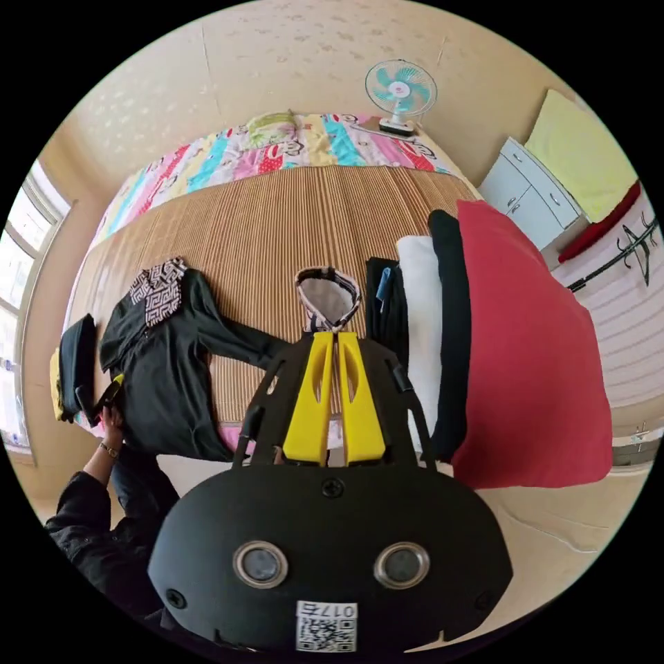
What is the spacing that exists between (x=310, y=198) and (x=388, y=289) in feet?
1.226

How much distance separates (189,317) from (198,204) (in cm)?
44.9

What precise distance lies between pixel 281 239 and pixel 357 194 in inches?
10.66

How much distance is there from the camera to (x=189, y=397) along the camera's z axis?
13.88 inches

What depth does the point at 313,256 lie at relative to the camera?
428mm

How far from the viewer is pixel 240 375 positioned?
1.204 feet

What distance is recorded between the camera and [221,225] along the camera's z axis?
0.459 metres

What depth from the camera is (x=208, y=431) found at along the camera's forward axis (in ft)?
1.104

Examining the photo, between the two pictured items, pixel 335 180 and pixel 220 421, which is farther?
pixel 335 180

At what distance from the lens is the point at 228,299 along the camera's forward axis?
40.7cm

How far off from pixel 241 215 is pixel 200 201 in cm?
23.0

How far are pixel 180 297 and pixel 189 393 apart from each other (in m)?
0.233

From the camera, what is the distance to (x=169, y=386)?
0.352m

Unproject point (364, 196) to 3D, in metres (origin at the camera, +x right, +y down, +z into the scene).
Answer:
(0.098, -0.419, 0.475)

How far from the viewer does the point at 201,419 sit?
0.343 meters

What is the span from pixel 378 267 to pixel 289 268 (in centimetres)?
20.0

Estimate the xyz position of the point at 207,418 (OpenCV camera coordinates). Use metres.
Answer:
(-0.261, 0.166, 0.342)

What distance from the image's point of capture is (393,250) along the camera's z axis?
429mm

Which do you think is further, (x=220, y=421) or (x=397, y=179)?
(x=397, y=179)

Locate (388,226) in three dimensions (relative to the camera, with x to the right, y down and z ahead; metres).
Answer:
(0.149, -0.297, 0.446)
